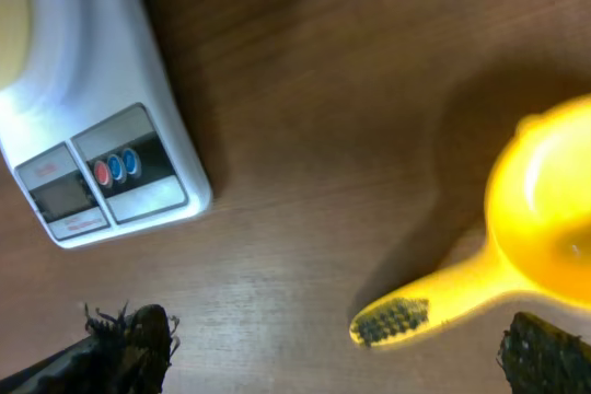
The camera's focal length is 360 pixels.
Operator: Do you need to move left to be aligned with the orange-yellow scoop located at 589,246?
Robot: no
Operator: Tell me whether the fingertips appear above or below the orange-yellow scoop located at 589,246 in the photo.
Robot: In the photo, the fingertips are below the orange-yellow scoop located at 589,246.
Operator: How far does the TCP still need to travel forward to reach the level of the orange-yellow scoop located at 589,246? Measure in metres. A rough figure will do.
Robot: In the gripper's forward direction, the gap from the tips to the orange-yellow scoop located at 589,246 measures 0.03 m.
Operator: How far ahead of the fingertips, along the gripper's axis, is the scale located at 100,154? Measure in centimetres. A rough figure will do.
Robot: The forward distance from the fingertips along the tool axis to the scale located at 100,154 is 12 cm.
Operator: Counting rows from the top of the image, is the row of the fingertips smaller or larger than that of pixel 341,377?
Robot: The row number is smaller for the fingertips.
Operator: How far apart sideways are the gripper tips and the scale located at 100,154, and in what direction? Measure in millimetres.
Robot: To be in line with the scale located at 100,154, the fingertips should slide 138 mm to the left.
